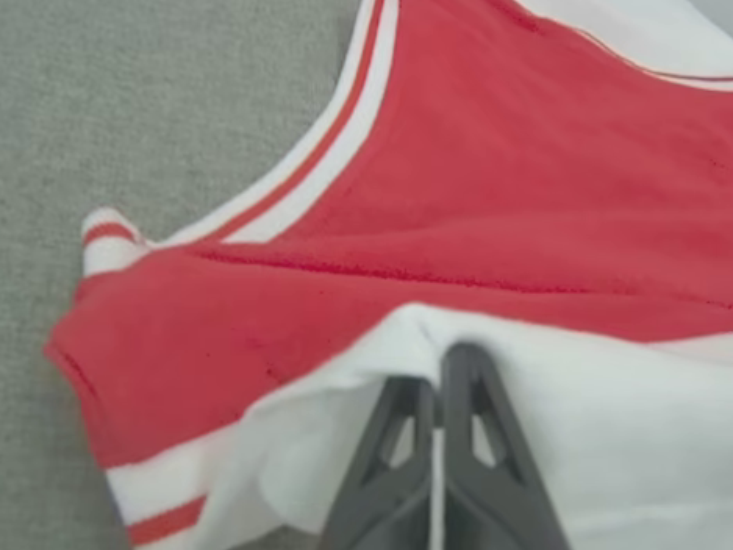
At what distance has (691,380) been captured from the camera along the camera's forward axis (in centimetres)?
12.5

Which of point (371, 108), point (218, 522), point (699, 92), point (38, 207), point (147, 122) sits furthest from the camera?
point (699, 92)

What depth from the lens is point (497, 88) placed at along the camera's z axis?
0.241 meters

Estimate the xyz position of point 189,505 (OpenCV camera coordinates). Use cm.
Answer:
(-2.7, 3.5, 11.7)

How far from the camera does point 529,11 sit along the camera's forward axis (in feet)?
0.956

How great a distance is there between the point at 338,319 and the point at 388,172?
8.3cm

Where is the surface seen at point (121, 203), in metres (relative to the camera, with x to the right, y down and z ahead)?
(-0.056, -0.016, 0.180)

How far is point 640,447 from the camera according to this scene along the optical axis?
122 millimetres

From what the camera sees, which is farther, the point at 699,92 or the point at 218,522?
the point at 699,92

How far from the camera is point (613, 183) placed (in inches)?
8.90

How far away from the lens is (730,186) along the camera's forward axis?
24.9 cm

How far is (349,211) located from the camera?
189 millimetres

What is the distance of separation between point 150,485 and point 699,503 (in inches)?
3.81

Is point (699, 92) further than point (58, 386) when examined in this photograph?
Yes

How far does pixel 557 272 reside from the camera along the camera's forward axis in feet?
0.551

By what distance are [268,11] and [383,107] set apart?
58 millimetres

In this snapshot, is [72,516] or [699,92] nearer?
[72,516]

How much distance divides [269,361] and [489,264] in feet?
0.196

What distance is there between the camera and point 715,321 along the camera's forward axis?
15.8 cm

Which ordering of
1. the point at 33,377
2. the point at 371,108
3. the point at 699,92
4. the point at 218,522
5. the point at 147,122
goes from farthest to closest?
the point at 699,92 > the point at 371,108 > the point at 147,122 > the point at 33,377 > the point at 218,522

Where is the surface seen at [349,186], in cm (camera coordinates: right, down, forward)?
(-0.4, -2.2, 19.5)

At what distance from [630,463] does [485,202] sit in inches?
3.87

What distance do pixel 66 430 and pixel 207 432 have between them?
39mm
